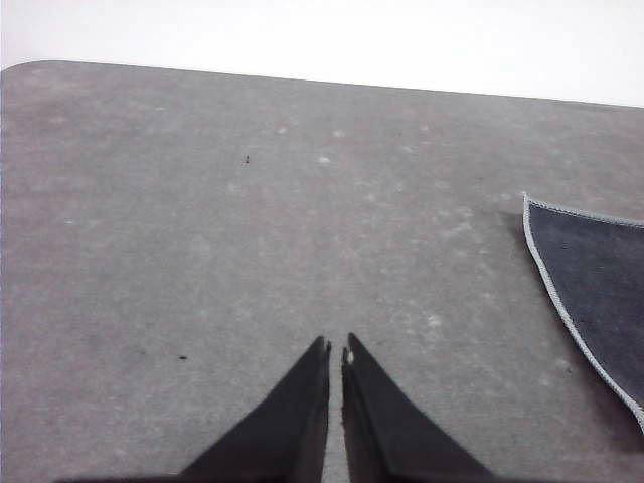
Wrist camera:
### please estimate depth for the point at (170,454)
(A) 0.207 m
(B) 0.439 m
(A) 0.207 m

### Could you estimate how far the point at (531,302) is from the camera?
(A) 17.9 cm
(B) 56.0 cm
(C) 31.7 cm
(C) 31.7 cm

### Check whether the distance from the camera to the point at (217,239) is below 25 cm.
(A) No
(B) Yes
(A) No

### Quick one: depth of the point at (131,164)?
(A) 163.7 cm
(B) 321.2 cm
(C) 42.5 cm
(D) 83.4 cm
(C) 42.5 cm

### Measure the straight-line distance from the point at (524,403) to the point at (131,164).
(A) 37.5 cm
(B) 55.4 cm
(A) 37.5 cm

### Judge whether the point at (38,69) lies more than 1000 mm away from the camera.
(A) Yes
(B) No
(B) No

